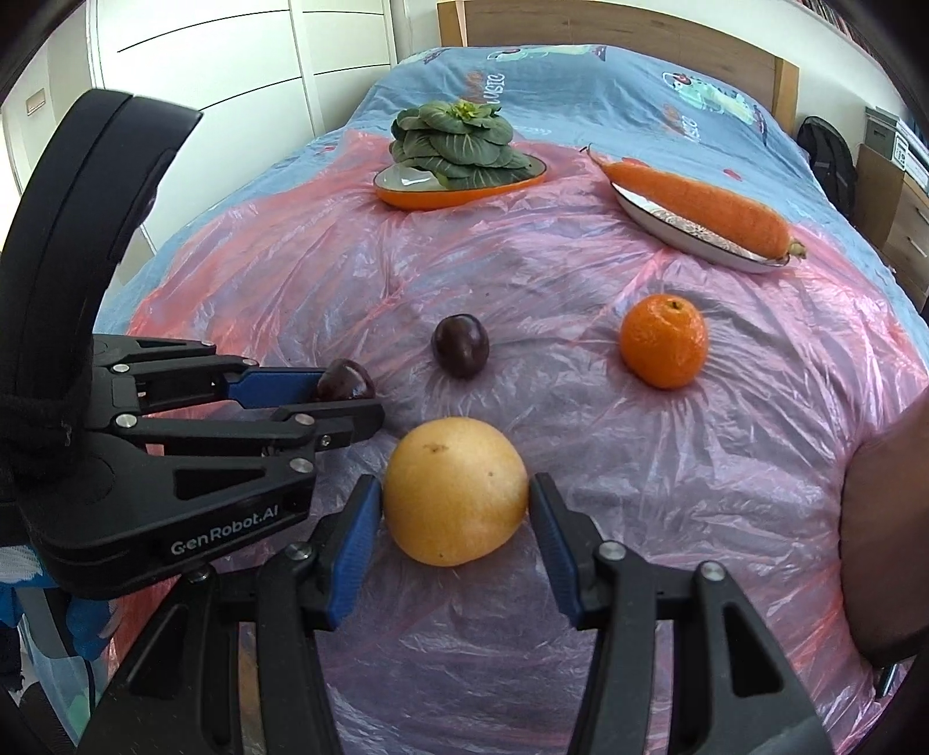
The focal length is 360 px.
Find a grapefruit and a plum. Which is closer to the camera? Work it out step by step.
Grapefruit: at (456, 492), depth ≈ 10.2 cm
Plum: at (344, 380), depth ≈ 14.7 cm
Depths: 10.2 < 14.7
Closer: grapefruit
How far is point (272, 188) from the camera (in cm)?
40.6
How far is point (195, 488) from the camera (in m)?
0.069
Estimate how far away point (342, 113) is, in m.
1.016
